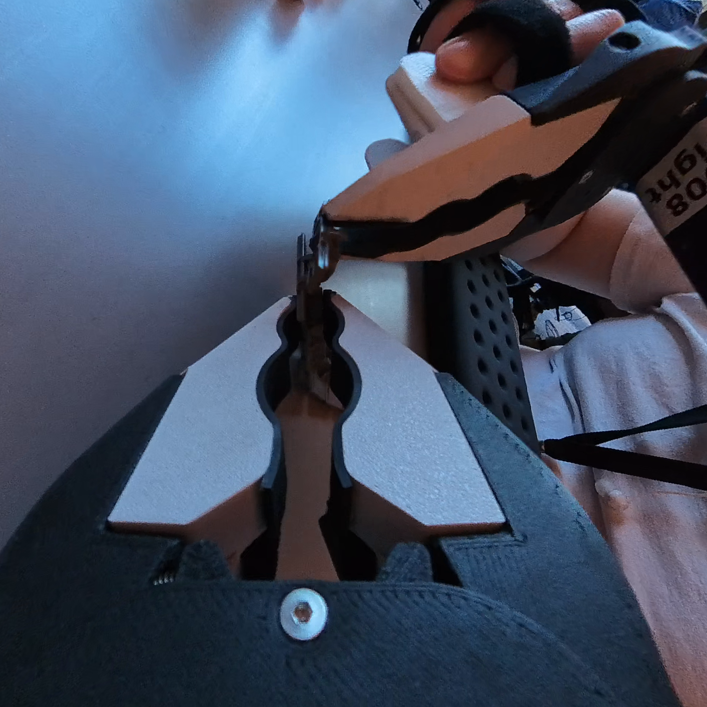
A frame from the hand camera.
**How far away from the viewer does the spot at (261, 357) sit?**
Close to 99 mm.

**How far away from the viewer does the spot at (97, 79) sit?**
Close to 146 mm.

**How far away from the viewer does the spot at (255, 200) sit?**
Close to 191 mm.

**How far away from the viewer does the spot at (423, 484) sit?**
Close to 73 mm.

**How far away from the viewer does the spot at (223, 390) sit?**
Close to 89 mm.

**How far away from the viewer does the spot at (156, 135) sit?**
Close to 159 mm.

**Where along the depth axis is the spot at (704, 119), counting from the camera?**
Estimated at 169 mm.

